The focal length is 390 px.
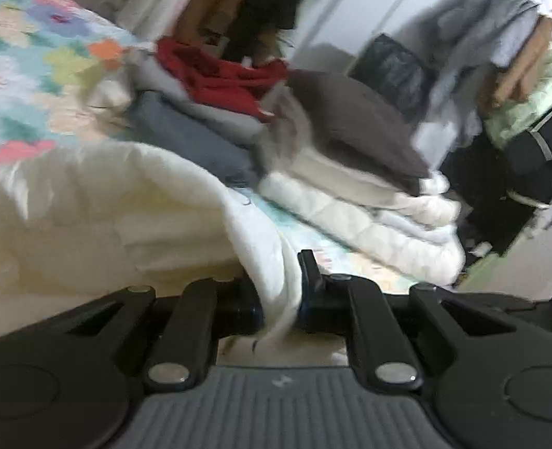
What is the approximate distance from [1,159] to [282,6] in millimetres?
985

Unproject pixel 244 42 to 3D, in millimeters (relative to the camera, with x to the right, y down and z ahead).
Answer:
(-102, -570, 1130)

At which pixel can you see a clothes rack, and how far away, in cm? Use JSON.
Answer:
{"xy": [534, 57], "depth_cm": 109.0}

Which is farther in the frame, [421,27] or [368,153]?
[421,27]

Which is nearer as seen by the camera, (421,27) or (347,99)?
(347,99)

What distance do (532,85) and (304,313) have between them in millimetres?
1529

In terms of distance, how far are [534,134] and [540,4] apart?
0.518m

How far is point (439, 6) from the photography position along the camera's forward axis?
53.43 inches

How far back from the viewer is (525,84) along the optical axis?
1.151 meters

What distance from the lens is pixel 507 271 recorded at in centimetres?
236.1

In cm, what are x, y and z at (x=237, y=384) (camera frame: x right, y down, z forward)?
(-0.7, 2.7, 6.3)

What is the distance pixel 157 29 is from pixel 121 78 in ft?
1.850

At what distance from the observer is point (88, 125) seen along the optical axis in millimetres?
492

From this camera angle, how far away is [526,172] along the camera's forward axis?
1.334 m

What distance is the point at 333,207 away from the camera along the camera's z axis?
0.682 metres

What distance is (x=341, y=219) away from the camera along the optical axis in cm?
68.8

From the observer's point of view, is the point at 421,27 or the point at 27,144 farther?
the point at 421,27

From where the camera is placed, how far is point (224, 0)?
41.30 inches
